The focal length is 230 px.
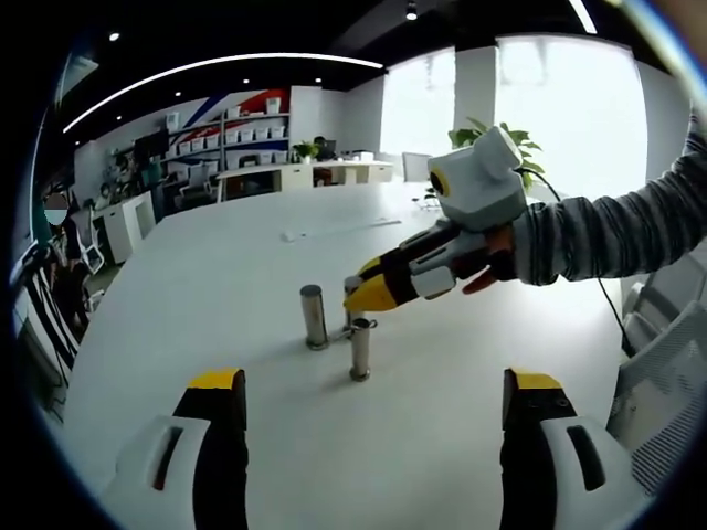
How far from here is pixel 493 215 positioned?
0.516ft

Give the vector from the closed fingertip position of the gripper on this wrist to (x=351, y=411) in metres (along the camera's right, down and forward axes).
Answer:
(-0.017, 0.057, 0.051)

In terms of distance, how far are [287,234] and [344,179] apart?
346.1 cm

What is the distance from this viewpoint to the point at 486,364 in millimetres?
208

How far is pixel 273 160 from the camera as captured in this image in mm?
4433

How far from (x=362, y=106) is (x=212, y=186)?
360.1cm

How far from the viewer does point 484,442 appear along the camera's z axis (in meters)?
0.134

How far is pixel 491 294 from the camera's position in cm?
32.2

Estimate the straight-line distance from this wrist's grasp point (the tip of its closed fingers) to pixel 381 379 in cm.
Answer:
9.2

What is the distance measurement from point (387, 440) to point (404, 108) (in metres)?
4.482

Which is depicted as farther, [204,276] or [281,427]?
[204,276]

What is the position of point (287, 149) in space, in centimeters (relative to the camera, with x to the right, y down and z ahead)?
(-179.8, -268.3, 451.2)

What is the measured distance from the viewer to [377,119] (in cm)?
406.0

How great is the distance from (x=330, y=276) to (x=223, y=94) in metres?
5.884

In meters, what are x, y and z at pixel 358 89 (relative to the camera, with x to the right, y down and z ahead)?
(-0.231, -4.162, 4.244)

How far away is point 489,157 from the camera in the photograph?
142mm

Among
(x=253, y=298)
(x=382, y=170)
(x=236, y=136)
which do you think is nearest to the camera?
(x=253, y=298)

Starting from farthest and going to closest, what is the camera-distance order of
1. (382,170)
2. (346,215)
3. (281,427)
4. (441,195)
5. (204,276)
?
(382,170) → (346,215) → (204,276) → (441,195) → (281,427)

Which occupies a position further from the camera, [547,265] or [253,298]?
[253,298]

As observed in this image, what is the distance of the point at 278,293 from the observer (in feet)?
1.005

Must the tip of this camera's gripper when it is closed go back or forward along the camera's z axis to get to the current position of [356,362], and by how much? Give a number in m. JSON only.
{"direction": "forward", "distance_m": 0.069}

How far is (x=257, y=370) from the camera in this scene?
0.193 metres

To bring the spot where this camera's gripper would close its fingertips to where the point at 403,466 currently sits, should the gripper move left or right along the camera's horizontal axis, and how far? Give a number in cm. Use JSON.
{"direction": "right", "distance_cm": 2.2}

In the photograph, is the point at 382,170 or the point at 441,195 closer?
the point at 441,195

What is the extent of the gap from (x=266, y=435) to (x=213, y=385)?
4.01 inches

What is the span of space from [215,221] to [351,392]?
668mm

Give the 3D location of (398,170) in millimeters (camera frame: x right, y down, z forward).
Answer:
(538, -1796, 3950)
